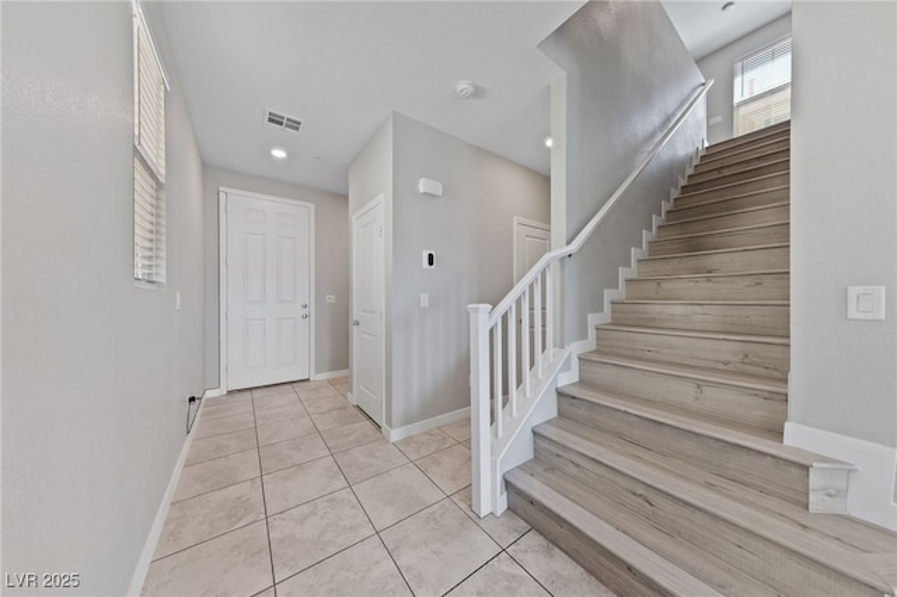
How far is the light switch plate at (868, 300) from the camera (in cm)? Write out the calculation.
Edges: (846, 302), (885, 302)
Actual span ≈ 13.5 cm
Apparent span = 885 - 846 = 39 px
Focal length ≈ 310 px
Depth = focal length × actual span / apparent span = 310 × 13.5 / 39 = 107.3 cm
